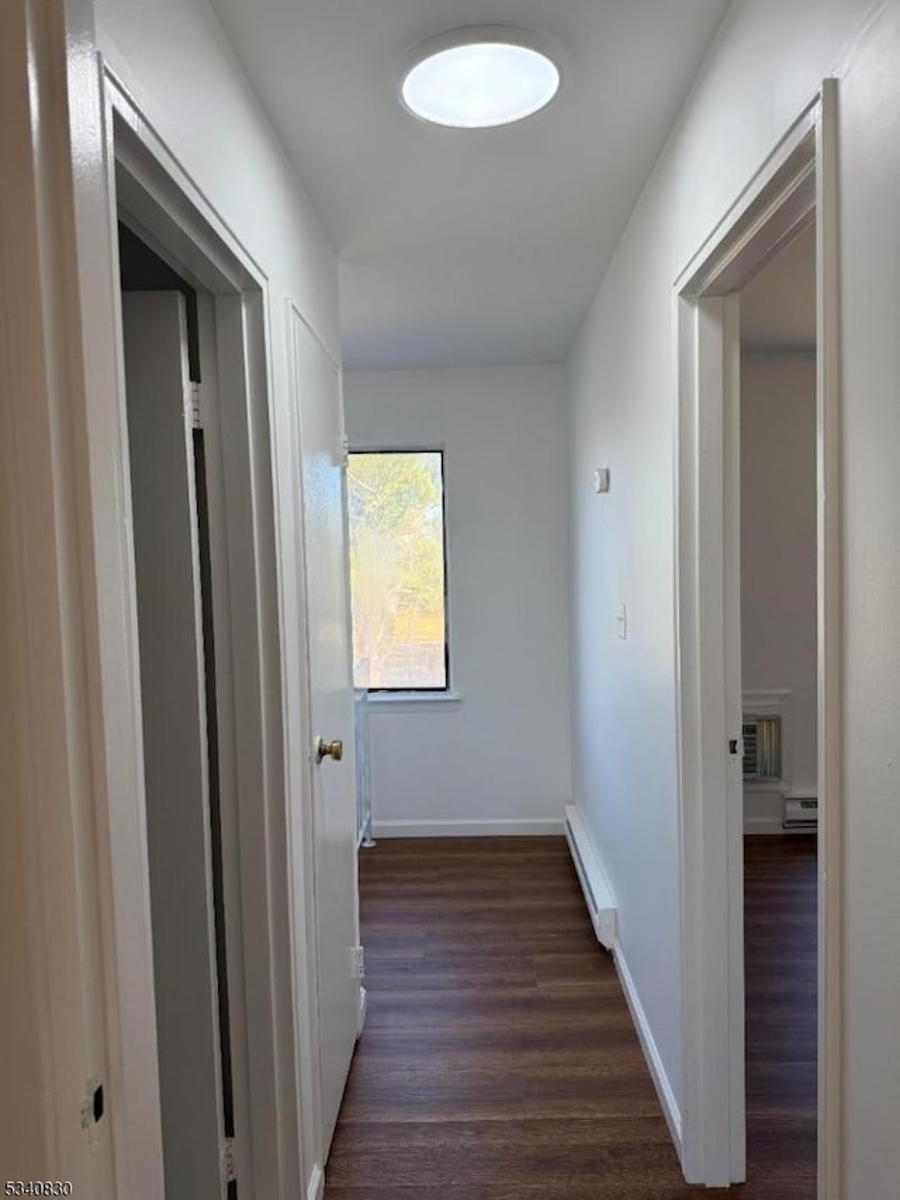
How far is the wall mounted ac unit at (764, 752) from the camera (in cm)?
414.8
